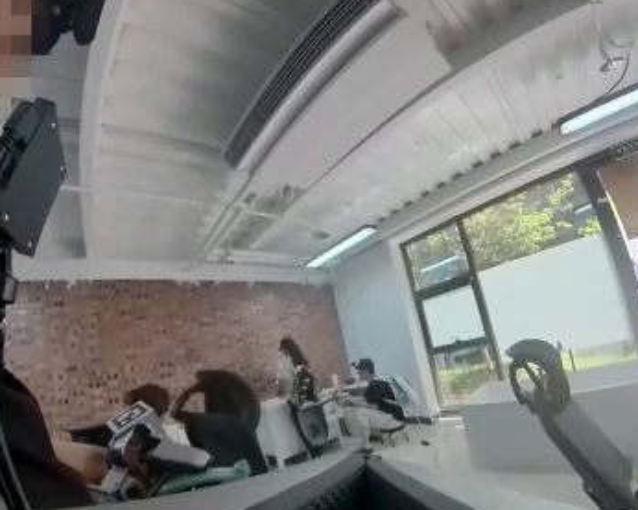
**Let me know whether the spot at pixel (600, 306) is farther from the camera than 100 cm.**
yes

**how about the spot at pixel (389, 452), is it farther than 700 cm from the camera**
no

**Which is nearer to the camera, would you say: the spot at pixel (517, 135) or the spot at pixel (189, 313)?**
the spot at pixel (517, 135)

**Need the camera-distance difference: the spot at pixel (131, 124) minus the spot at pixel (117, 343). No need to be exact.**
-126 cm

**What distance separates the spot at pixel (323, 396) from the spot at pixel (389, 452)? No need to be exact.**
164 cm

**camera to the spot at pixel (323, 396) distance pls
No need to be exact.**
472 cm

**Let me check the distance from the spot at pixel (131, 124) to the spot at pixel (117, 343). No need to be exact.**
319 cm

